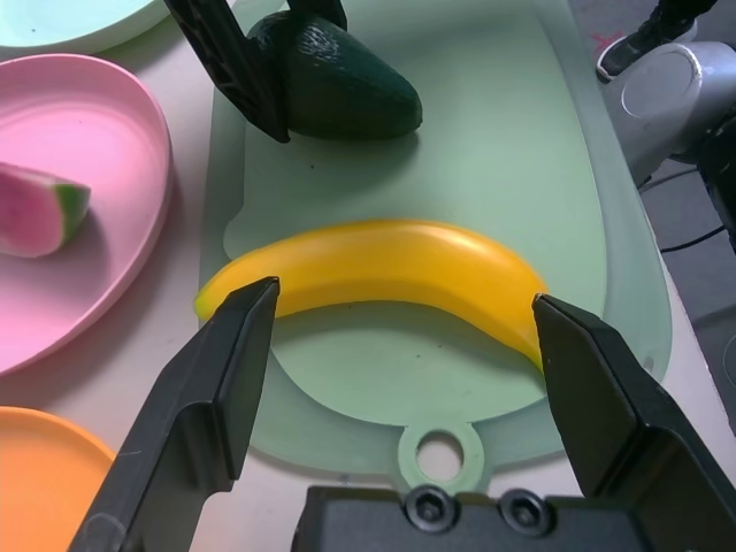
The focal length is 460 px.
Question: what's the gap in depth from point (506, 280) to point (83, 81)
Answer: 95 mm

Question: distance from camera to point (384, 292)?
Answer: 182 mm

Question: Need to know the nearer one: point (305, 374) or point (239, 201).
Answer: point (305, 374)

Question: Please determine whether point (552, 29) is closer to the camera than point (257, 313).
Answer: no

